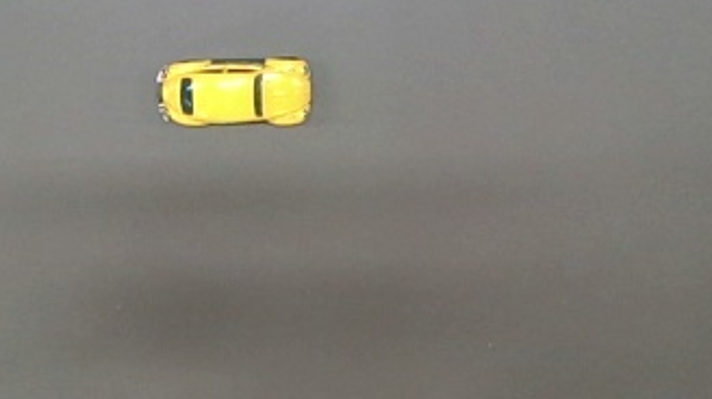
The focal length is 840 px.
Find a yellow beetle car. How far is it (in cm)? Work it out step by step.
Location: (205, 92)
Endpoints: (159, 91), (311, 91)
Size in the image = 311 − 159 = 152 px
True size ≈ 10.6 cm
Distance from the camera = focal length × true size ÷ size in the image = 840 × 10.6 ÷ 152 = 58.6 cm
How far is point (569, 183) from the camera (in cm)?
63.3
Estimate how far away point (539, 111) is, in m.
0.622
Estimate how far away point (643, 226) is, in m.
0.640
